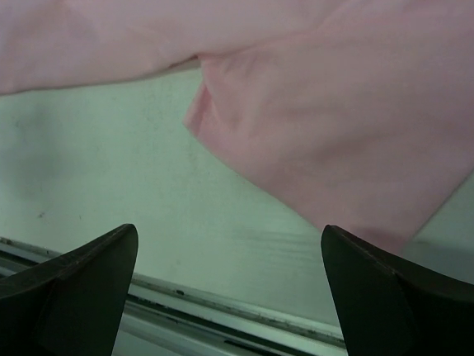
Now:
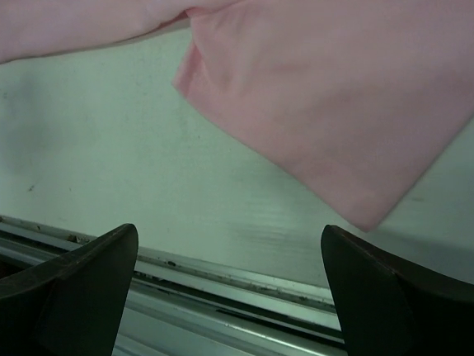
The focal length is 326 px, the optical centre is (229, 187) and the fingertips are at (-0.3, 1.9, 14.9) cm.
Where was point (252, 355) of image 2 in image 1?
out of view
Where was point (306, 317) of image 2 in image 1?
[314, 351]
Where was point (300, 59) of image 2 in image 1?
[308, 104]
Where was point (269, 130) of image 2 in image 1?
[278, 170]
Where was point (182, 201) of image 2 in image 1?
[191, 233]
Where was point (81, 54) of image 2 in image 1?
[93, 89]
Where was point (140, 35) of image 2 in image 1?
[151, 74]
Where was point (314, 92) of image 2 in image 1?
[321, 135]
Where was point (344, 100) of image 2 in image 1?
[350, 144]
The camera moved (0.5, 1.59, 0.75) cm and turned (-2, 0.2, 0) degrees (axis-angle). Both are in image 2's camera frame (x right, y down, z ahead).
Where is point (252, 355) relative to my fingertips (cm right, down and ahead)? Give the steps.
Same point in image 1: out of view, so can't triangulate
Depth by eye ~ 21.9 cm
Right of the camera = (x - centre x) * depth / focal length = (252 - 229) * 21.9 / 326 = 1.5 cm
Down from the camera = (y - centre y) * depth / focal length = (355 - 187) * 21.9 / 326 = 11.3 cm
Offset = (right, down, depth) - fingertips = (1.5, 11.3, 21.9) - (-0.3, 1.9, 14.9) = (1.8, 9.4, 7.0) cm
Between the fingers? no
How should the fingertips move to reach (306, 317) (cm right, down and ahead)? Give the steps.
Same point in image 1: (314, 351)
Lens distortion: small
Corrected for the turn = (314, 351) rotated by (2, -0.2, 0) degrees = (311, 337)
Disparity in y = 337 - 317 = 20 px
Pixels from centre = 337 - 187 = 150 px
Depth = (focal length * move down - pixels from centre * move ahead) / disparity = (326 * 1.59 - 150 * 0.75) / 20 = (518.34 - 112.5) / 20 = 405.84 / 20 = 20.3 cm
Right of the camera = (x - centre x) * depth / focal length = (306 - 229) * 20.3 / 326 = 4.8 cm
Down from the camera = (y - centre y) * depth / focal length = (317 - 187) * 20.3 / 326 = 8.1 cm
Offset = (right, down, depth) - fingertips = (4.8, 8.1, 20.3) - (-0.3, 1.9, 14.9) = (5.1, 6.2, 5.4) cm
Between the fingers? no
